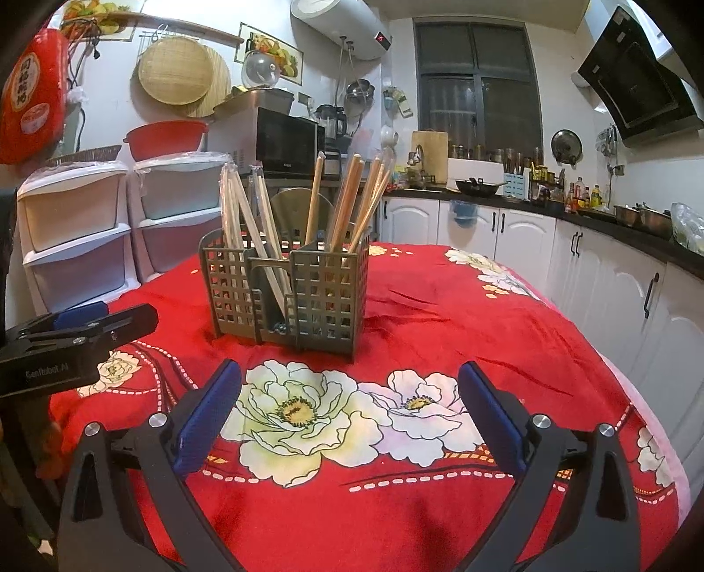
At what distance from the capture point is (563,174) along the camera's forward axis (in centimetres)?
152.6

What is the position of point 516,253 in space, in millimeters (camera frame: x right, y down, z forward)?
(1100, -236, 1525)

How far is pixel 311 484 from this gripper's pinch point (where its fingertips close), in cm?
8.6

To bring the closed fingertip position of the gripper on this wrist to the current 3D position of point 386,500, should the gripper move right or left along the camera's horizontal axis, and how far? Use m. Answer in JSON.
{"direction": "right", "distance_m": 0.021}

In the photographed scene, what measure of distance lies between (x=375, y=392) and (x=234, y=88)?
3.772 feet

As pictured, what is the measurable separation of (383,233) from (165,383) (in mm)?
1834

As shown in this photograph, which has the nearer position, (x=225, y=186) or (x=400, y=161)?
(x=225, y=186)

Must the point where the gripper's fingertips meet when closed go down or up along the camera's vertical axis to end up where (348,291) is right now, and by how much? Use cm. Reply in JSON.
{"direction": "up", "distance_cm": 3.4}

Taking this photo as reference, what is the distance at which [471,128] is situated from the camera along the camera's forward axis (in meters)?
1.94

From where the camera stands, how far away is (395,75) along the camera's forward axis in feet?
6.19

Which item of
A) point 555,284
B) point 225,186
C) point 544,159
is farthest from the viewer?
point 544,159

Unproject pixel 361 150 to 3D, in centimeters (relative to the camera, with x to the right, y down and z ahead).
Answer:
(9.9, -112.4, 199.3)

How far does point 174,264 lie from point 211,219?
0.615 ft

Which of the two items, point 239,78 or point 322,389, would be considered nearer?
point 322,389

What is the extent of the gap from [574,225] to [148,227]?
1.81 m

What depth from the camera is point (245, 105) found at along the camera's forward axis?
0.80 m

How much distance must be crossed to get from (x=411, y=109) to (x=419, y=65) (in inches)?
21.24

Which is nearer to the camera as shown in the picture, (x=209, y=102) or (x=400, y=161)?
(x=209, y=102)

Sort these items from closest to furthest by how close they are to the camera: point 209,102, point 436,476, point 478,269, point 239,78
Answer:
1. point 436,476
2. point 478,269
3. point 209,102
4. point 239,78

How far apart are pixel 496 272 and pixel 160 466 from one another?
618 mm

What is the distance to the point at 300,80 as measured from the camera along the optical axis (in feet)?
4.48

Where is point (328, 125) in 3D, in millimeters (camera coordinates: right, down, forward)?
(-115, -867, 1238)

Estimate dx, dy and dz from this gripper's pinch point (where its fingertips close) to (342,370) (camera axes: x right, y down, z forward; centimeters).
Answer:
(-0.8, 3.9, 11.6)

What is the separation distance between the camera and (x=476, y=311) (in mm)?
336

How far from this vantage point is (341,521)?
107 mm

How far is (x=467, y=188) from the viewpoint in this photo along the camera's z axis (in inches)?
62.61

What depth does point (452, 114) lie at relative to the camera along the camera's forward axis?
2000mm
